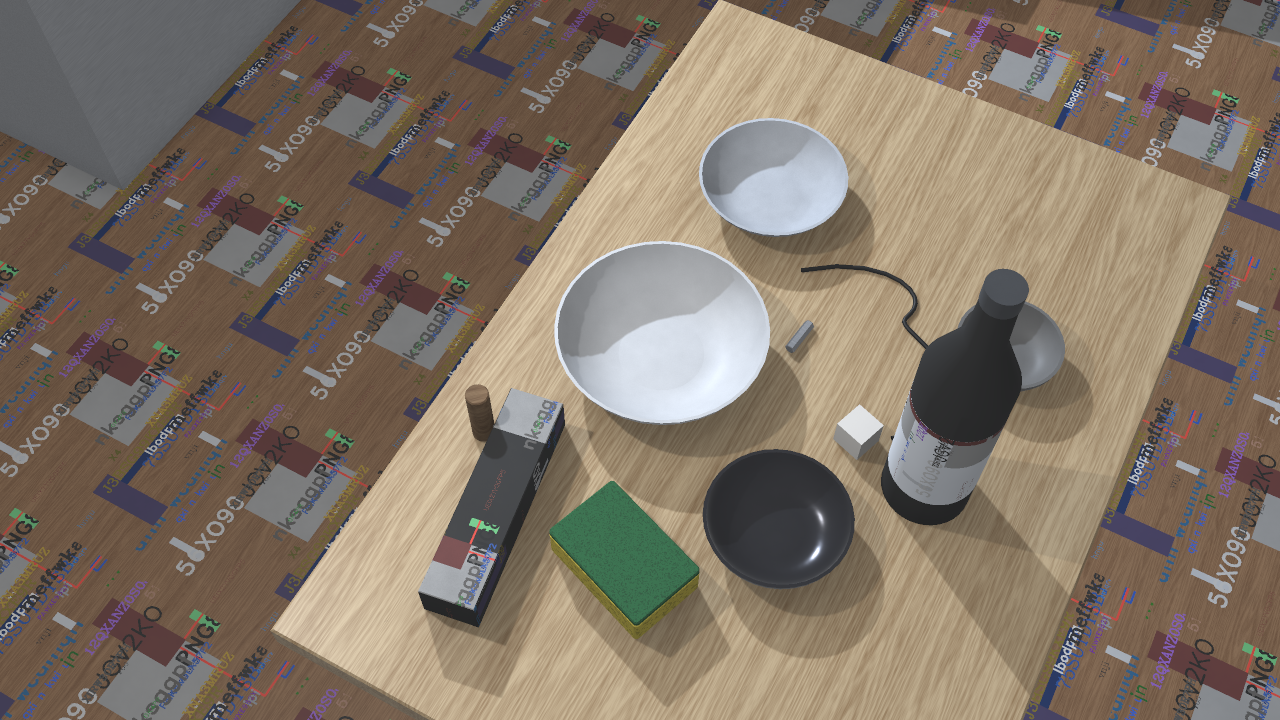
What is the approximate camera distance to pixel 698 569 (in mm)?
1099

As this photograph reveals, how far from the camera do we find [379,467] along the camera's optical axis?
6.882 ft

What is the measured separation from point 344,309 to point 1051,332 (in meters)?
1.324

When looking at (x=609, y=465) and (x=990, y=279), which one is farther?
(x=609, y=465)

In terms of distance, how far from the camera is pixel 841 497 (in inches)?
45.09

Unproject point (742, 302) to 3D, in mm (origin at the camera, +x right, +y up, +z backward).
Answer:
(93, 52, -1243)

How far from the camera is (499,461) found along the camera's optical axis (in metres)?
1.146

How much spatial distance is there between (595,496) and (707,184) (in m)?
0.352

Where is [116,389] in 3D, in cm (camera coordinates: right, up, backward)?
(-82.5, -4.7, -216.7)

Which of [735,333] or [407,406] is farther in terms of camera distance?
[407,406]

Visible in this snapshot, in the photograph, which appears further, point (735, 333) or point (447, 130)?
point (447, 130)

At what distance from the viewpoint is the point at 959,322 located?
1.232 m

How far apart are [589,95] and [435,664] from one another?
61.82 inches

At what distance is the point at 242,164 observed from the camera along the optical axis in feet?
7.884

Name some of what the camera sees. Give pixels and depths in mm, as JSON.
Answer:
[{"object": "cube", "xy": [858, 432], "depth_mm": 1174}]

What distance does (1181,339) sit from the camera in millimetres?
2223

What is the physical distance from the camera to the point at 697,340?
125.1 centimetres

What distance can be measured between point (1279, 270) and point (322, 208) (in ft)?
5.301
